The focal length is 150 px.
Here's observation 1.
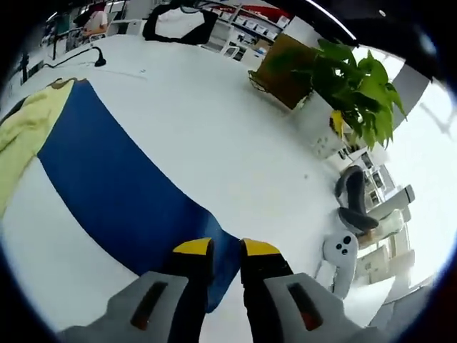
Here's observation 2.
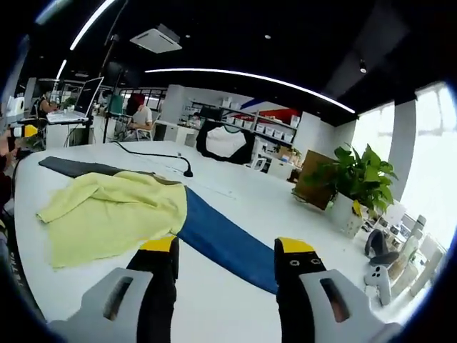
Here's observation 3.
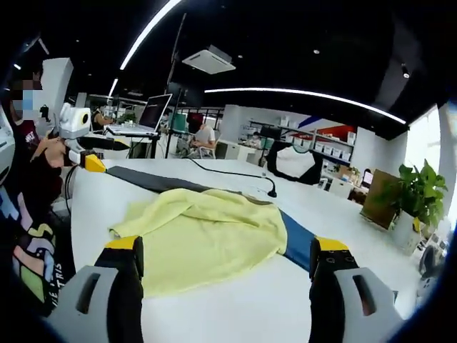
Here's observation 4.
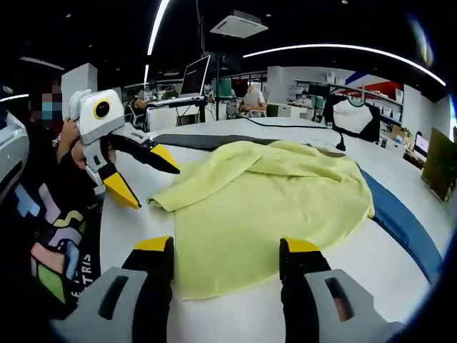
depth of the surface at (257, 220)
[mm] 150 millimetres.
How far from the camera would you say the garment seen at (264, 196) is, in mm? 186 millimetres.
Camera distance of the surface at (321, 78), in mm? 3808 millimetres.
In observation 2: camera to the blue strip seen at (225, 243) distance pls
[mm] 266 millimetres.
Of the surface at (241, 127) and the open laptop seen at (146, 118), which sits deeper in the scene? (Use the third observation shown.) The surface at (241, 127).
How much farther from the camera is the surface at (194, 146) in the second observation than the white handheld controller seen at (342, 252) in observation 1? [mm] 4141 millimetres.
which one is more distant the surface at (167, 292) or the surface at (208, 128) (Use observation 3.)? The surface at (208, 128).
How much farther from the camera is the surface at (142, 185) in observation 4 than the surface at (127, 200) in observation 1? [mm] 82 millimetres.
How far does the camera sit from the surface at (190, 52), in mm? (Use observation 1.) 484 millimetres.
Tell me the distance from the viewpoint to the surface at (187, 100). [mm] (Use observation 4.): 679 millimetres.
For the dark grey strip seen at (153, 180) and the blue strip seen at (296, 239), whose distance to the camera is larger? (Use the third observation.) The dark grey strip.
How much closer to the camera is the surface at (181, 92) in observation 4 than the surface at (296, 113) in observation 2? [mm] 3706 millimetres.
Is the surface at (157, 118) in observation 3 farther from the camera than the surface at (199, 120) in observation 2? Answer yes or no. No.
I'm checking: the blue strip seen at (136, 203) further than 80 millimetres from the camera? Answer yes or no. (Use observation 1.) Yes.
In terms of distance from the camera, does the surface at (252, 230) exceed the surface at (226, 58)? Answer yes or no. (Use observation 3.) No.
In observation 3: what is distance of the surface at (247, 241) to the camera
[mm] 254 millimetres.
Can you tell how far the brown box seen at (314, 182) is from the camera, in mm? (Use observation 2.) 574 millimetres.
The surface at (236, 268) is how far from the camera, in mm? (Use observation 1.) 132 millimetres.
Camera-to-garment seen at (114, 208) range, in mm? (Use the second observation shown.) 241 millimetres.
